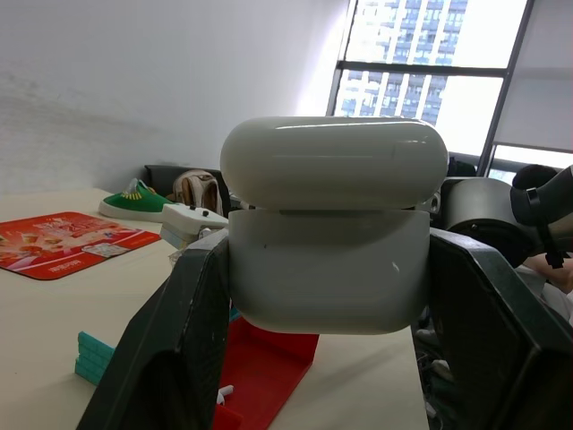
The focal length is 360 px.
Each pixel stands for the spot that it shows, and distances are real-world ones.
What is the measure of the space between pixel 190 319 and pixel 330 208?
0.039 m

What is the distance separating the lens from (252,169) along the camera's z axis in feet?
0.252

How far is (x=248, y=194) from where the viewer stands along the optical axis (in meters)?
0.081

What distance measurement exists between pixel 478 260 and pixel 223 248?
0.059 metres

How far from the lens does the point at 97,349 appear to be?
258mm

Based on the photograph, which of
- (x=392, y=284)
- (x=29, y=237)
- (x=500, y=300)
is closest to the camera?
(x=500, y=300)

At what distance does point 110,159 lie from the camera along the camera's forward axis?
3.188 ft

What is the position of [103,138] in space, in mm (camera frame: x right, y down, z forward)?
(-483, -208, 939)

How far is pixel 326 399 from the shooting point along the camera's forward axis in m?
0.297

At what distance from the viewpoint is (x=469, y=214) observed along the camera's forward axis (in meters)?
0.279

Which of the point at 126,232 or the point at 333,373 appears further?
the point at 126,232

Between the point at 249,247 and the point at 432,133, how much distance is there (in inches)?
2.00

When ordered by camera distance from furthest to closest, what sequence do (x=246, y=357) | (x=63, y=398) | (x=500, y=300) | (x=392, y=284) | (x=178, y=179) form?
(x=178, y=179), (x=246, y=357), (x=63, y=398), (x=392, y=284), (x=500, y=300)

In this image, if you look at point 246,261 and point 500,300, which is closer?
point 500,300

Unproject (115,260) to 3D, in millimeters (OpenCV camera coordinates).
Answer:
(-241, 64, 505)

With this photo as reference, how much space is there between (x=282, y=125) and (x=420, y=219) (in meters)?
0.040

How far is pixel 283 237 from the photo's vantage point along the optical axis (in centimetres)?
8.7

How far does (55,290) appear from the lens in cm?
38.9

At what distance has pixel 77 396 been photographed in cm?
24.8

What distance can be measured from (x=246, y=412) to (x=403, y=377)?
6.72 inches

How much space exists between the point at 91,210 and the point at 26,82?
1.000ft

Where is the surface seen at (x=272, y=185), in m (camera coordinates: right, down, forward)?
(-0.002, -0.007, 0.077)

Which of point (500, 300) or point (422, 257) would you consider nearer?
point (500, 300)
